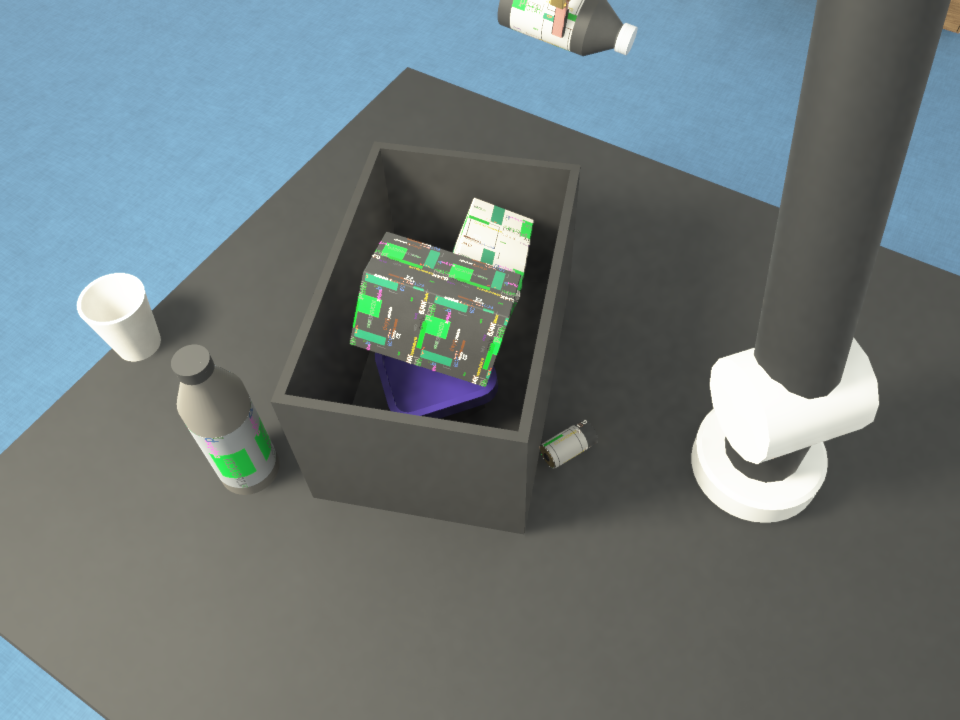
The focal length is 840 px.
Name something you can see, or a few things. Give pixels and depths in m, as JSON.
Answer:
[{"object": "cup", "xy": [114, 304], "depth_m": 0.871}, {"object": "bottle", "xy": [582, 25], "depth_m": 0.876}]

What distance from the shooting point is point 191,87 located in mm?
2265

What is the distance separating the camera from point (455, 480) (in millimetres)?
695

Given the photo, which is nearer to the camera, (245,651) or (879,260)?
(245,651)

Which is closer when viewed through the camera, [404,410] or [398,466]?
[398,466]

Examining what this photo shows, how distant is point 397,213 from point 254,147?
1389mm

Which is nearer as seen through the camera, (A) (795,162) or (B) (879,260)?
(A) (795,162)

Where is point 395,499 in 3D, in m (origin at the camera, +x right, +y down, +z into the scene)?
(-0.076, 0.125, 0.751)

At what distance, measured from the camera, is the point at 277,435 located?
32.47 inches

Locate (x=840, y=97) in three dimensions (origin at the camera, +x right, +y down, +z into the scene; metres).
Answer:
(0.205, -0.149, 0.478)

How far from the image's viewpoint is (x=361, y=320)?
0.689 metres

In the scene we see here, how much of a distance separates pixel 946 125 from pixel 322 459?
2004 mm

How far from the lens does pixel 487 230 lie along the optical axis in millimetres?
783

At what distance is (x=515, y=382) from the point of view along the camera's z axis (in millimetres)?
848

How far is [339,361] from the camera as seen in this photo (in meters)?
0.776

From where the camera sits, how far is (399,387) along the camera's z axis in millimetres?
781

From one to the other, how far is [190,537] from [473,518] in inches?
10.22

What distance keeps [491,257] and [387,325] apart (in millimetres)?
128
